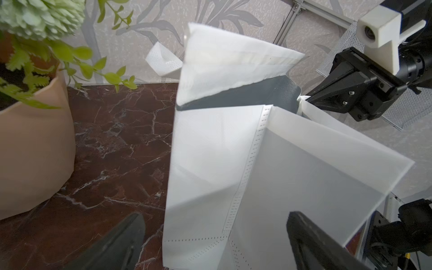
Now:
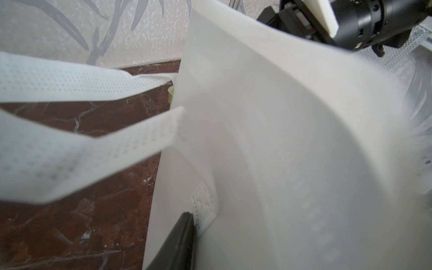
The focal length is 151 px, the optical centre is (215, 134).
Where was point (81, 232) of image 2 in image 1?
[155, 191]
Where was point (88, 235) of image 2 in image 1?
[159, 194]
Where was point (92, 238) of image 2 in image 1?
[162, 197]
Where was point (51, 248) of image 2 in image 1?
[137, 195]
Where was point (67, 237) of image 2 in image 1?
[147, 191]
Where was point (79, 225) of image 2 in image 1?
[154, 186]
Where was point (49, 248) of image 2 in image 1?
[136, 195]
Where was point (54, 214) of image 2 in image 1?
[139, 173]
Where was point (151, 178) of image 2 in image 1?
hidden
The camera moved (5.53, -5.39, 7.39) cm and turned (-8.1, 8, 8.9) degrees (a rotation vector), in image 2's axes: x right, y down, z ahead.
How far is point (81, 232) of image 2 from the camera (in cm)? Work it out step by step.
Same point in image 1: (155, 191)
Lens distortion: small, but non-square pixels can throw off triangulation
Estimated depth: about 23.1 cm
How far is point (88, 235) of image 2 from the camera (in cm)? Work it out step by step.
Same point in image 1: (159, 194)
Lens distortion: small, but non-square pixels can throw off triangulation
Estimated depth: about 23.2 cm
